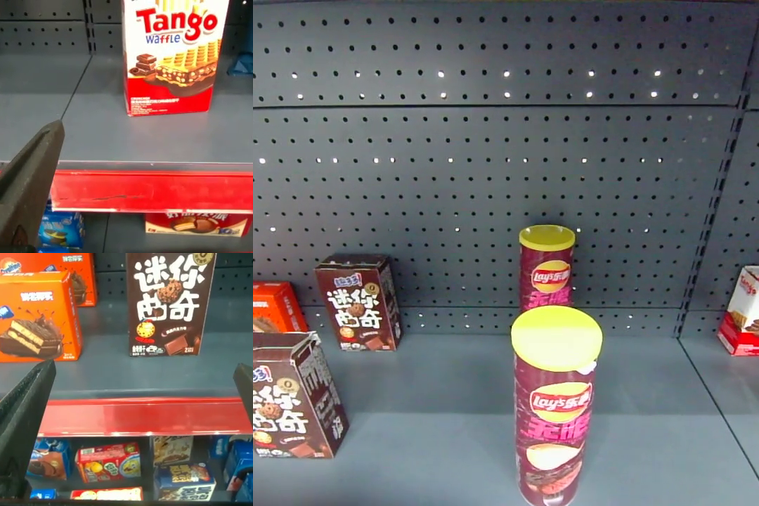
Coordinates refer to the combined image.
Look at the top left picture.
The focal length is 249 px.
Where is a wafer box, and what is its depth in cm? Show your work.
Location: (171, 54)
Edges: (124, 58), (218, 58)
Size in pixels = 218 - 124 = 94 px
True size ≈ 11.2 cm
Depth = focal length · true size / size in pixels = 249 · 11.2 / 94 = 29.7 cm
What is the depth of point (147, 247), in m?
0.621
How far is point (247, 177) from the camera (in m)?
0.263
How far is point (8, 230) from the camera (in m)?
0.068
